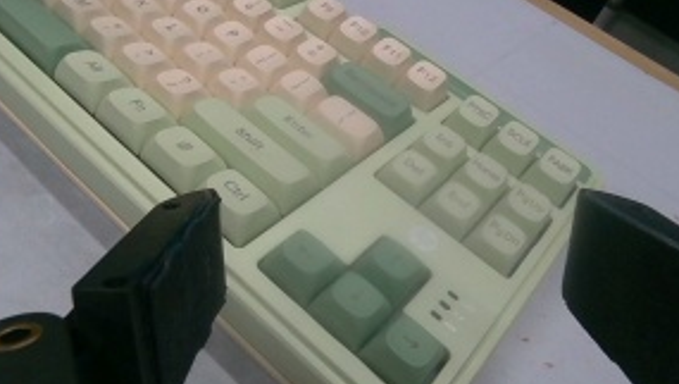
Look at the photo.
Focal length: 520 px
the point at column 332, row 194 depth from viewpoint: 6.8 inches
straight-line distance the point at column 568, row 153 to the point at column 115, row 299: 7.5 inches
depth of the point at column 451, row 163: 7.4 inches
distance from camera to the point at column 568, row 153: 8.3 inches
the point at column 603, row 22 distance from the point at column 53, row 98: 65.4 inches
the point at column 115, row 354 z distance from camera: 2.7 inches
